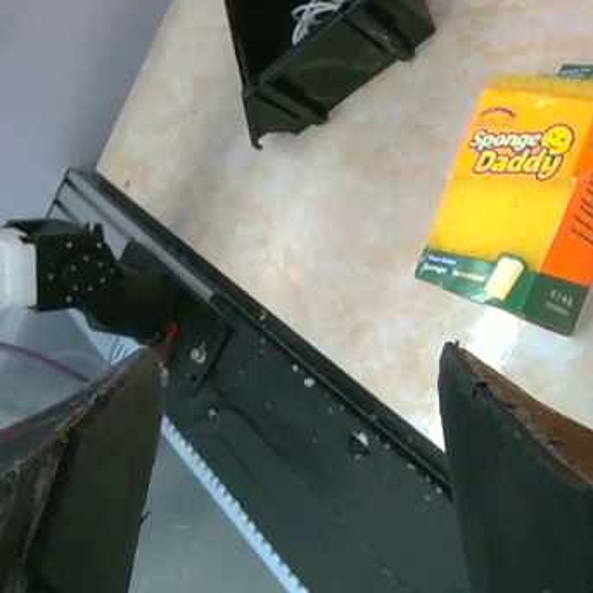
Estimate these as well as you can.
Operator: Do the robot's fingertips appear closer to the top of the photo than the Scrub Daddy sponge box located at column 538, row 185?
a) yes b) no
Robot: b) no
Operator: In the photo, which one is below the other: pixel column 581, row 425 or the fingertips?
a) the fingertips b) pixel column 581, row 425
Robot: b) pixel column 581, row 425
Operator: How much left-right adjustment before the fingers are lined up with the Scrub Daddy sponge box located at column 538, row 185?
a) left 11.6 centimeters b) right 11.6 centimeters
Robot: b) right 11.6 centimeters
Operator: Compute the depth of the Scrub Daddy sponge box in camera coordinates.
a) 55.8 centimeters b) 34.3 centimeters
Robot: b) 34.3 centimeters
